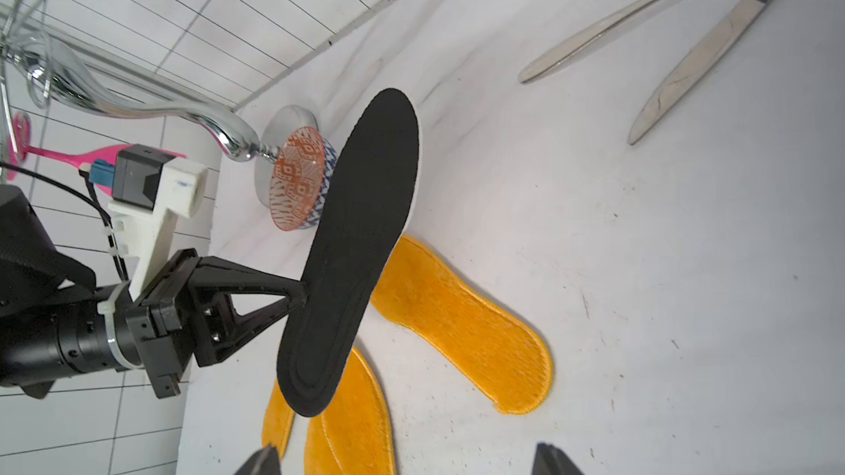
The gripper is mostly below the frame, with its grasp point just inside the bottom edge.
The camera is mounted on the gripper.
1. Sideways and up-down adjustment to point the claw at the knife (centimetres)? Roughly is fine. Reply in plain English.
18 cm right and 9 cm up in the end effector's frame.
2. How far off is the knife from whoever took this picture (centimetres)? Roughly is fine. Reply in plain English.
Somewhere near 23 cm.
